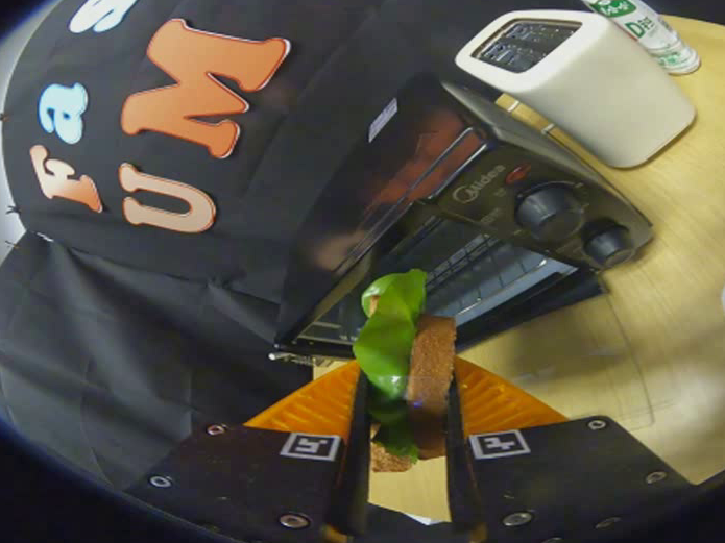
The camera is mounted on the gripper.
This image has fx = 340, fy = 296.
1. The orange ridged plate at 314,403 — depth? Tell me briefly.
Somewhere near 110 mm.
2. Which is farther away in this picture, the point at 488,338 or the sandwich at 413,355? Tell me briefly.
The point at 488,338, I'd say.
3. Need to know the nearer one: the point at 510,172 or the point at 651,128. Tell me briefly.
The point at 510,172, by the look of it.
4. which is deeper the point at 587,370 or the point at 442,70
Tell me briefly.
It's the point at 442,70.
